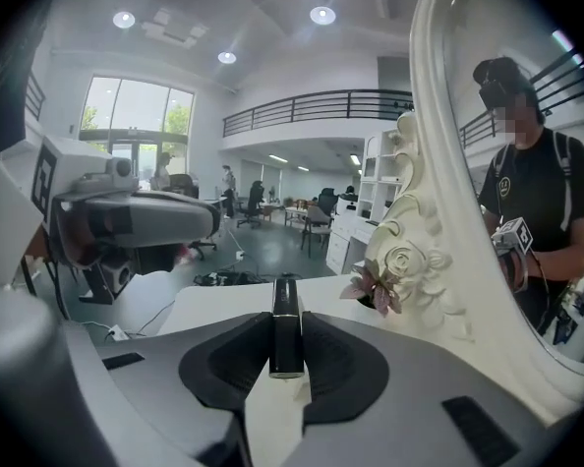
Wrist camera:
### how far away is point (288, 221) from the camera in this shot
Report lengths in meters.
About 4.247 m.

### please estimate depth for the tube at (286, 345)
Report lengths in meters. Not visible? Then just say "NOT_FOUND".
About 0.090 m.

